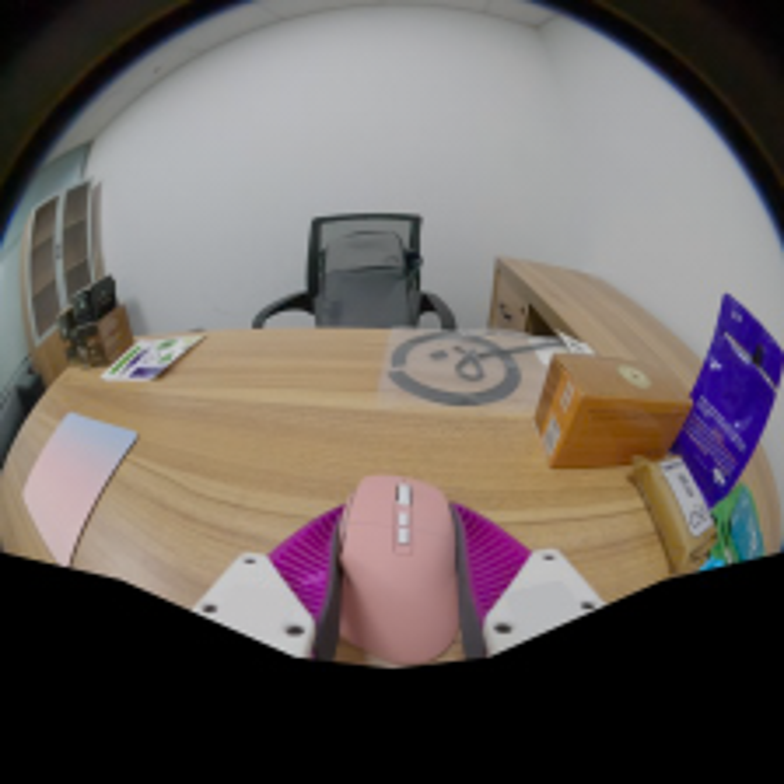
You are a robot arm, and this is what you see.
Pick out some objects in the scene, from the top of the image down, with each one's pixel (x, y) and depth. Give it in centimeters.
1. black office chair: [362, 271], 93.4 cm
2. wooden side cabinet: [533, 299], 67.0 cm
3. colorful paper booklet: [145, 358], 39.9 cm
4. printed transparent sheet: [481, 369], 35.1 cm
5. brown cardboard box: [593, 411], 19.1 cm

